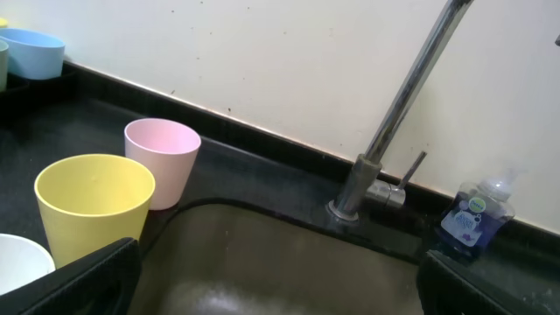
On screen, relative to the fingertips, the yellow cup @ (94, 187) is higher.
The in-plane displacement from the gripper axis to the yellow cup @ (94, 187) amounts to 163 millimetres left and 62 millimetres down.
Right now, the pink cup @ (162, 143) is 286 millimetres from the gripper tips.
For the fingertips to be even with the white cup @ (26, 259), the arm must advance 95 millimetres.
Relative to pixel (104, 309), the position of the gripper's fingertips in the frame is higher.
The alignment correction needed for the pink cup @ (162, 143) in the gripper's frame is 144 millimetres left and 67 millimetres down.
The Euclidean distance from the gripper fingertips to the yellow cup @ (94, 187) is 220 millimetres.
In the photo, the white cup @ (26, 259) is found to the left of the gripper.
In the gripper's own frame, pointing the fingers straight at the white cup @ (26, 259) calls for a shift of 210 millimetres left and 107 millimetres down.
